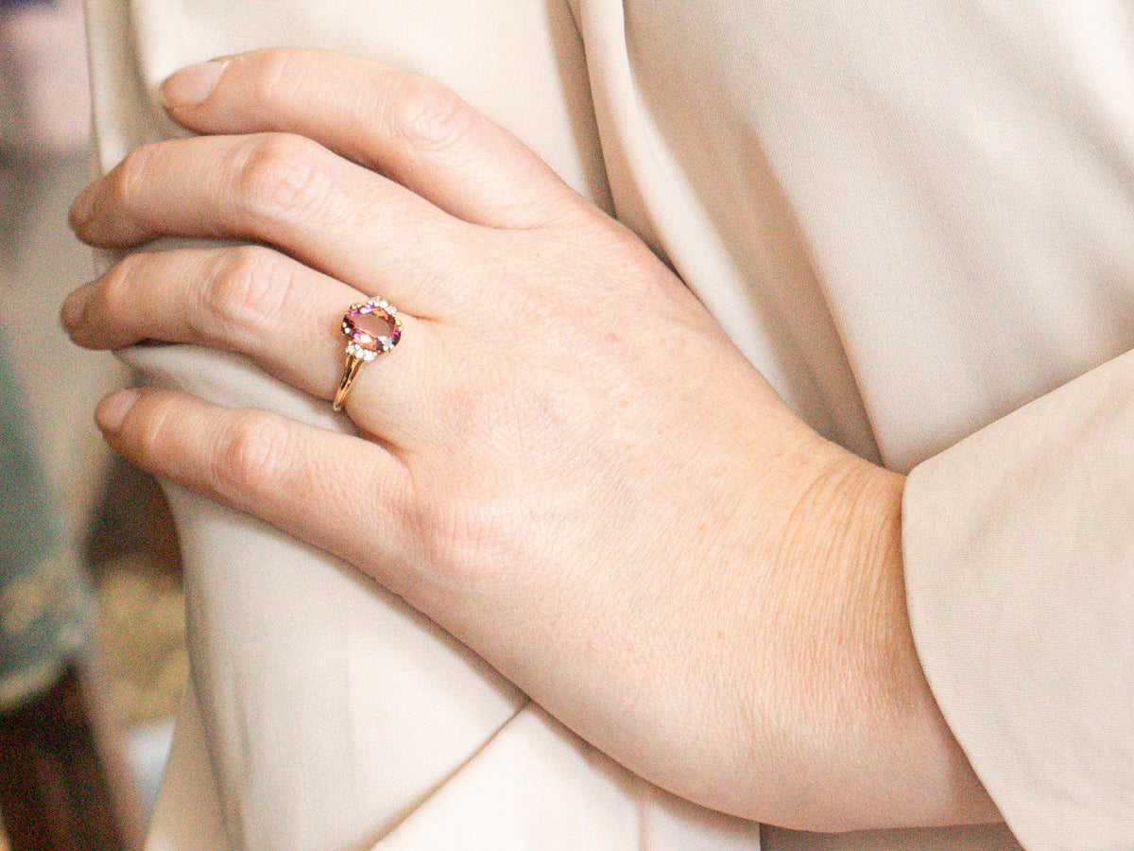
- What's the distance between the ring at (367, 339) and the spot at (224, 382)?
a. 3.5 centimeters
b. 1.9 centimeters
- a. 3.5 centimeters
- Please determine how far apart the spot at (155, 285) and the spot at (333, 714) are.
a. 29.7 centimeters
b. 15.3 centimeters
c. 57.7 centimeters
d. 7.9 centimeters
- d. 7.9 centimeters
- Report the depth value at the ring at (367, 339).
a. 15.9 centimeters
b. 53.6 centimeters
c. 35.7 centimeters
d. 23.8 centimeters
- d. 23.8 centimeters
